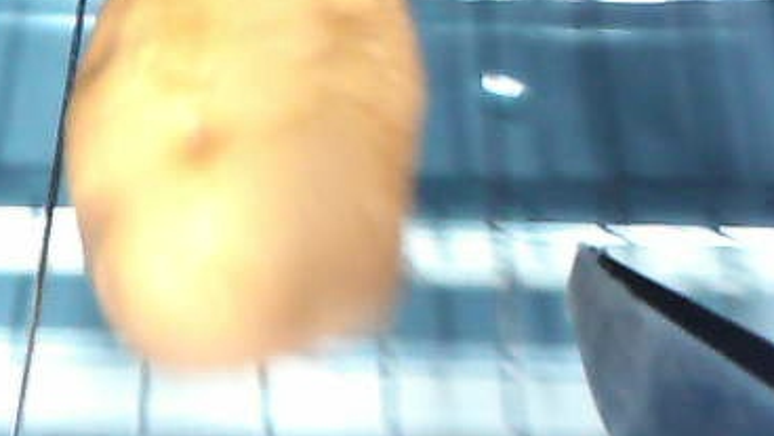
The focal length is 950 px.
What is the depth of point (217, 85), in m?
0.153
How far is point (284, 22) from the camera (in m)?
0.157
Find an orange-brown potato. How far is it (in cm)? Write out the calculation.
Location: (251, 95)
Endpoints: (70, 110), (416, 159)
Size in pixels = sqrt((416 - 70)^2 + (159 - 110)^2) = 349 px
Actual size ≈ 6.1 cm
Distance = focal length * actual size / size in pixels = 950 * 6.1 / 349 = 16.6 cm
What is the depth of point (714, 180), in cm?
24.8
